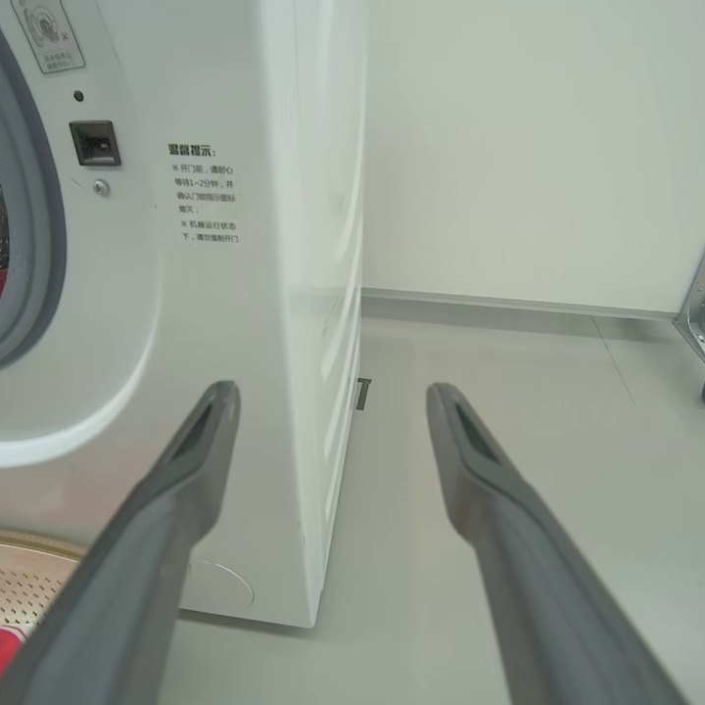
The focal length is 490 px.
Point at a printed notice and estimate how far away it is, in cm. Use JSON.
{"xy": [203, 174], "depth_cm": 21.1}
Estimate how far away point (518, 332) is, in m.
0.923
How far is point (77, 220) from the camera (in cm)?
25.4
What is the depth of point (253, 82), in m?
0.187
